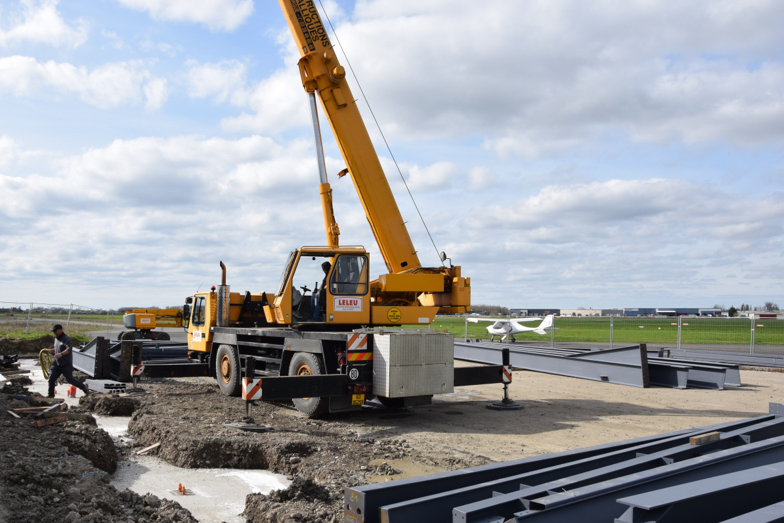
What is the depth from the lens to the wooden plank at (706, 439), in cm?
494.1
